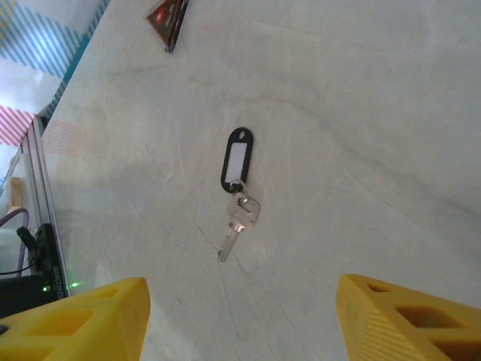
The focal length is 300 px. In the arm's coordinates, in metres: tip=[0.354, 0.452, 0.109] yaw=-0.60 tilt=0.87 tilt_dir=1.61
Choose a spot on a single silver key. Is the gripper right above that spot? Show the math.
Single silver key: pixel (239, 222)
Where the gripper would land: (335, 270)
Error right in the image ≈ -0.066 m
Error up in the image ≈ 0.030 m
Image right, in the arm's axes = (cos(yaw), sin(yaw)) = (cos(-0.60), sin(-0.60)) = (0.825, -0.565)
Image up, in the arm's axes = (-sin(yaw), cos(yaw)) = (0.565, 0.825)
Move = error right × image right + error up × image up = -0.066 × (0.825, -0.565) + 0.030 × (0.565, 0.825) = (-0.038, 0.062) m
New position = tip + move = (0.354, 0.452) + (-0.038, 0.062) = (0.316, 0.514) m
Length of the move = √((-0.038)² + 0.062²) = 0.073 m
Lined up (within 0.02 m)? 0.073 ≥ 0.02, so no
